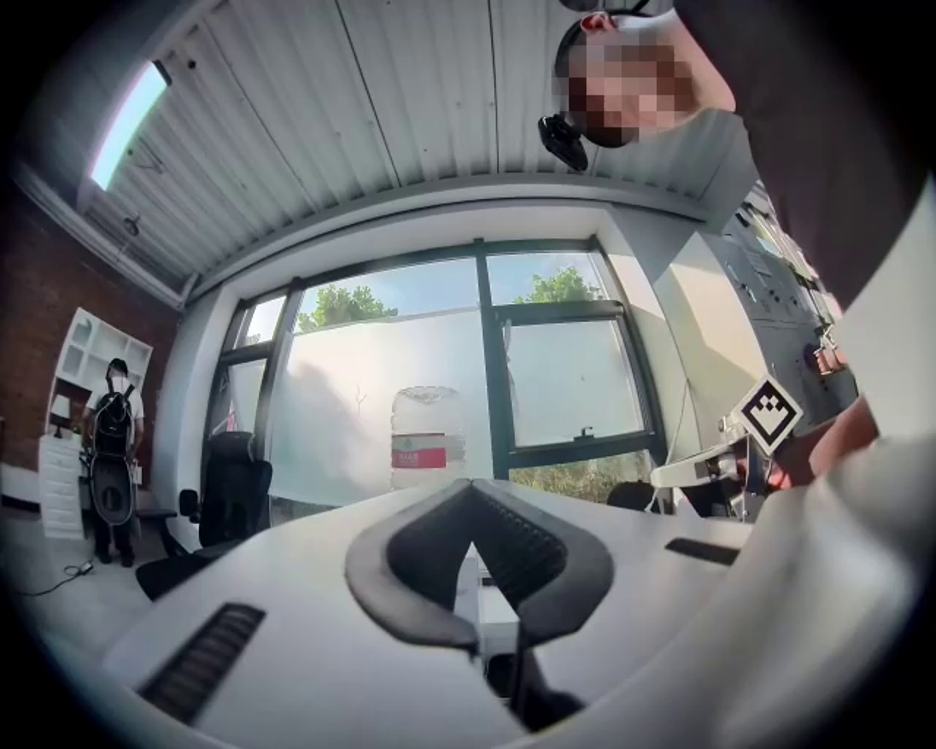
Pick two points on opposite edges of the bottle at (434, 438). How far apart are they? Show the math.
Physical span ≈ 21.2 cm
Edges: (392, 438), (462, 438)
Span in the image = 462 − 392 = 70 px
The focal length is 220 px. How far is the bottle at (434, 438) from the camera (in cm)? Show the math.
Depth = focal length × physical span ÷ span in the image = 220 × 21.2 ÷ 70 = 66.6 cm
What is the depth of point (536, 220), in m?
1.329
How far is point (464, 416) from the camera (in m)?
1.209
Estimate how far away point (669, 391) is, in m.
0.928
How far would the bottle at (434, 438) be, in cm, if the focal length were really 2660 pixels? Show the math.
Depth = focal length × physical span ÷ span in the image = 2660 × 21.2 ÷ 70 = 805.6 cm
